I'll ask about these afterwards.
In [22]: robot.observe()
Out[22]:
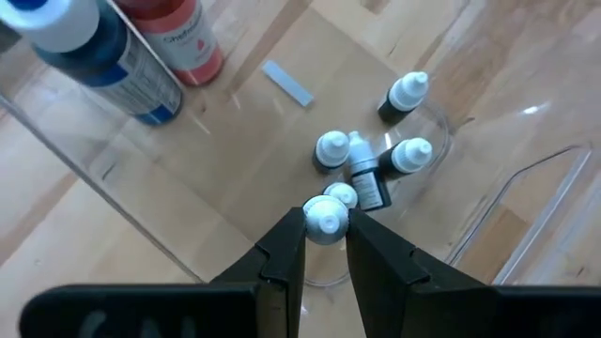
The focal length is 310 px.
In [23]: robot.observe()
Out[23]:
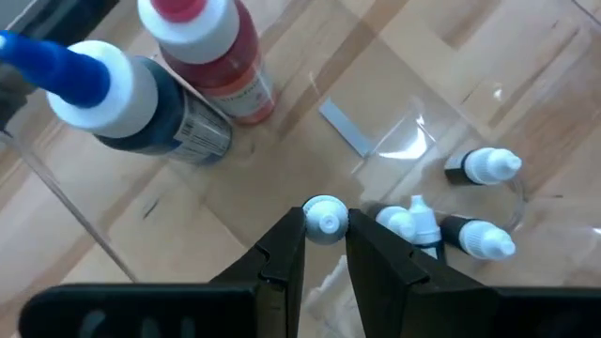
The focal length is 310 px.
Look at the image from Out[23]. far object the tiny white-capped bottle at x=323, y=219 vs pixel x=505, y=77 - pixel x=505, y=77
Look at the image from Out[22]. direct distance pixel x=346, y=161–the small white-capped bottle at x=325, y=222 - 9.4 centimetres
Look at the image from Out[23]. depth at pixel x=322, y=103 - 18.9 centimetres
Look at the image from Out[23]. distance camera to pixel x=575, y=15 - 18.6 centimetres
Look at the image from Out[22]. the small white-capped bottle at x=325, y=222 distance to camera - 9.5 centimetres
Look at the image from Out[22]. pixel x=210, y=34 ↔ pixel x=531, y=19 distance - 22.6 centimetres
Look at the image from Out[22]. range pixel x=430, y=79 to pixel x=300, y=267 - 18.5 centimetres
